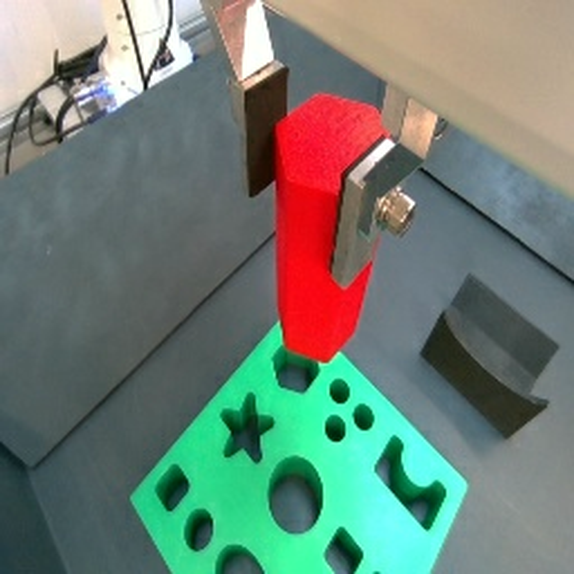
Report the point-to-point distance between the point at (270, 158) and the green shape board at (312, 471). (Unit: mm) 268 mm.
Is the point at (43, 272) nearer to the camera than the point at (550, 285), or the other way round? The point at (43, 272).
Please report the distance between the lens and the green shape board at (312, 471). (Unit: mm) 347 mm.
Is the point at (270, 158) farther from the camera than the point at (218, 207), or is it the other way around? The point at (218, 207).
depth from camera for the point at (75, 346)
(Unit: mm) 387 mm.
